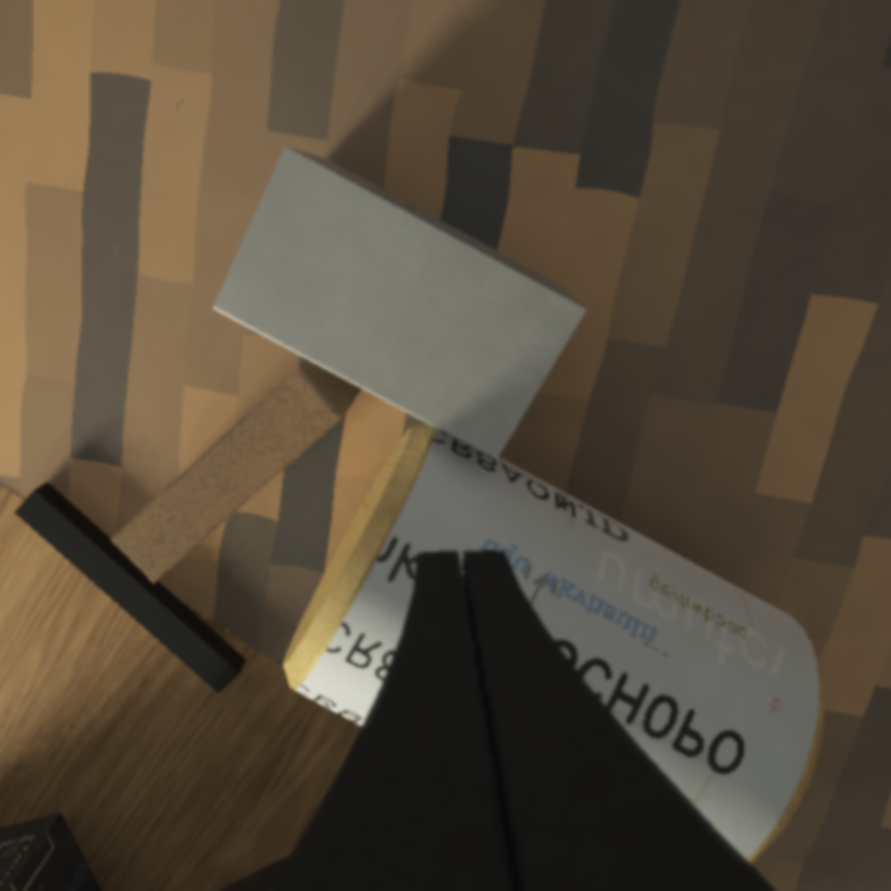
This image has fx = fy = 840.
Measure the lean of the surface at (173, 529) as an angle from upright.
Approx. 90°.
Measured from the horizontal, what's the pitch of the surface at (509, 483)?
Approx. 78°.
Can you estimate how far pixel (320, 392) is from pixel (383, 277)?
Approx. 3.5 centimeters.
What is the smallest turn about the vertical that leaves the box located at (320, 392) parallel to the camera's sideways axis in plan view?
Approx. 41°.
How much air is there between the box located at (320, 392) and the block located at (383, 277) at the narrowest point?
Approx. 0.6 centimeters.
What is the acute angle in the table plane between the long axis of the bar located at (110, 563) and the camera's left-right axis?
Approx. 45°.
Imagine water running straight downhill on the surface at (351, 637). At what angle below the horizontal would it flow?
Approx. 4°.
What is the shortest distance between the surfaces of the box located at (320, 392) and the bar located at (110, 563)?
Approx. 2.2 centimeters.
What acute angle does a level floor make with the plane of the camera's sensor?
Approx. 16°.
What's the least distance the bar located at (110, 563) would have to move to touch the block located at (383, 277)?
Approx. 9.2 centimeters.
